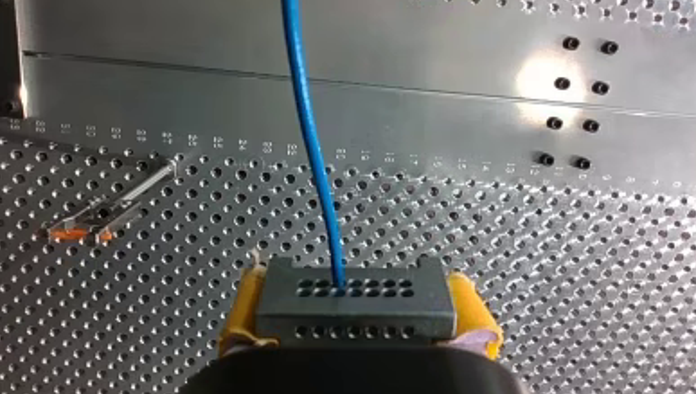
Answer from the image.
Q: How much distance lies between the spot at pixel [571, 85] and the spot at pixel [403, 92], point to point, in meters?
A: Approx. 0.131 m
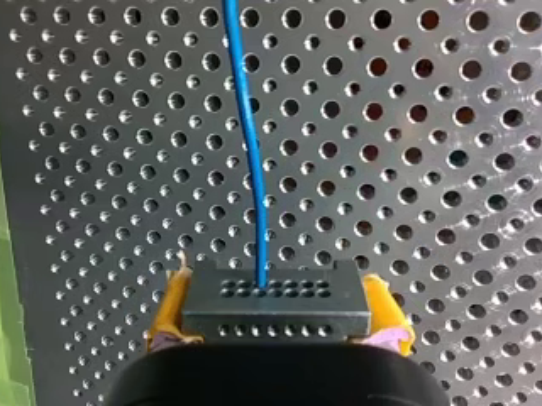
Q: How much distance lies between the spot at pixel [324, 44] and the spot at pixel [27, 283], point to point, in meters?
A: Approx. 0.245 m
